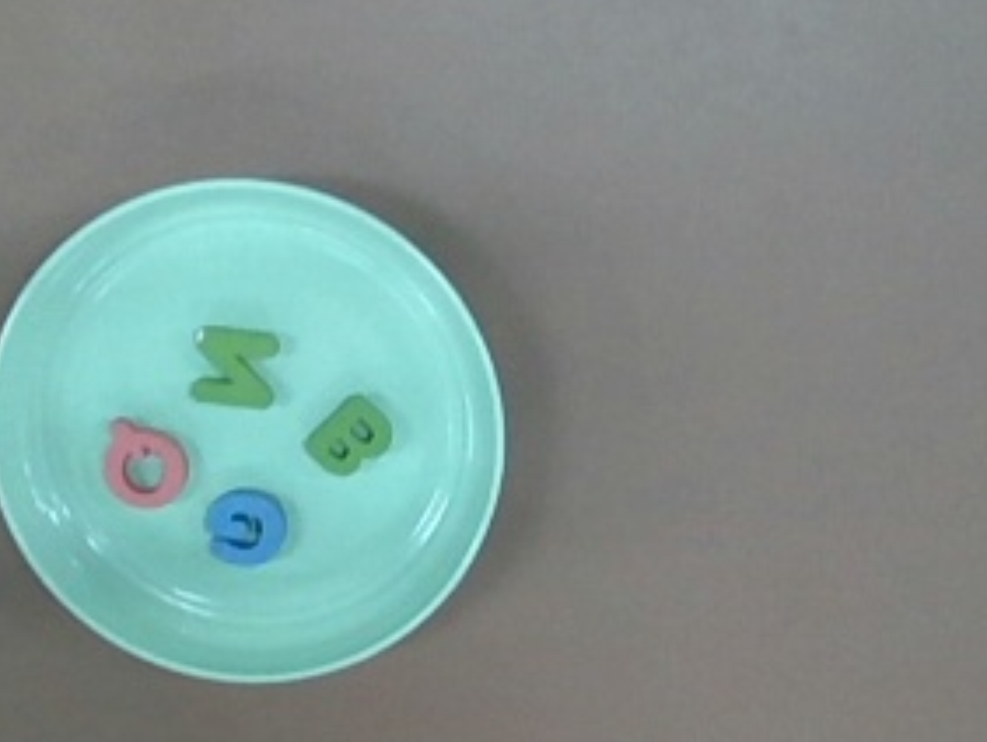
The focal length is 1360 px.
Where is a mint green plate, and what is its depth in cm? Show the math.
Position in the image: (393, 502)
Edge pixels: (245, 183), (245, 680)
Apparent span = 680 - 183 = 497 px
Real span: about 19.7 cm
Depth = focal length * real span / apparent span = 1360 * 19.7 / 497 = 53.9 cm
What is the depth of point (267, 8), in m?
0.50
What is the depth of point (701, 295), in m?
0.53
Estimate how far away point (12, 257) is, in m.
0.52
